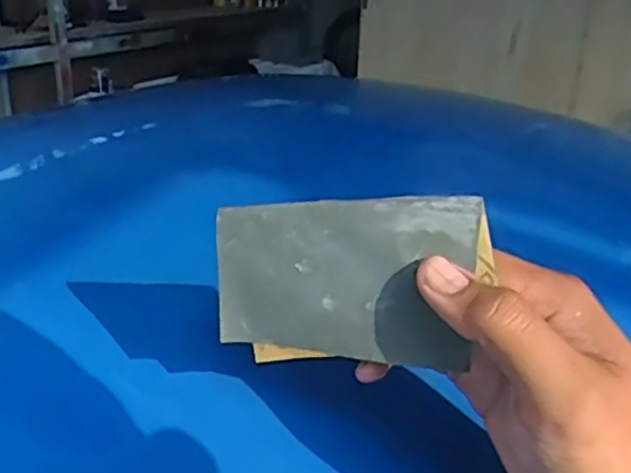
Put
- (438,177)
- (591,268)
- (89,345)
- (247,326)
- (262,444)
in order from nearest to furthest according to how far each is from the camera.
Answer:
1. (247,326)
2. (262,444)
3. (89,345)
4. (591,268)
5. (438,177)

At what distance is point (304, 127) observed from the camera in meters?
0.916

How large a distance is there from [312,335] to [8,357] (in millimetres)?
198

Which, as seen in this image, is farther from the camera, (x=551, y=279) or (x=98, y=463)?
(x=98, y=463)

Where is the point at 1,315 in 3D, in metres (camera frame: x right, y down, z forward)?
(-0.196, 0.049, 0.422)

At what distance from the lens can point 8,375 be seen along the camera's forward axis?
37.8cm

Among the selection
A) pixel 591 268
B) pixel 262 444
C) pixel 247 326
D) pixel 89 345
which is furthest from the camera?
pixel 591 268

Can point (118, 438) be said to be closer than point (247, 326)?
No

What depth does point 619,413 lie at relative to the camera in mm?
240

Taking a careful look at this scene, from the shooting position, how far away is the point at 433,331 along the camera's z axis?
11.07 inches

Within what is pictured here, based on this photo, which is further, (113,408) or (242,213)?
(113,408)

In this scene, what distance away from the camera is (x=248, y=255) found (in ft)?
0.993

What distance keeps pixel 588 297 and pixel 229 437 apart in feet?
0.624

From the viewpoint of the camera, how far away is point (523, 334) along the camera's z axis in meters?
0.244

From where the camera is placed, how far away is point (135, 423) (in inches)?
13.97

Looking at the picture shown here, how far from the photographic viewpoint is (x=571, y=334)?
26.1cm

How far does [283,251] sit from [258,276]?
0.058 feet

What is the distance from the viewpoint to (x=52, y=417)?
1.166 feet

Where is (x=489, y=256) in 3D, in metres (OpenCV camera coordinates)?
(0.071, 0.008, 0.278)

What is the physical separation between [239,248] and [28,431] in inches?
6.12

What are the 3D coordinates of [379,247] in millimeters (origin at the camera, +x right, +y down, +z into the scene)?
(27, 5, 284)

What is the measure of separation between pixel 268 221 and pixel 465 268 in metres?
0.086

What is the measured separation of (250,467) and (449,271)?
14.7 centimetres
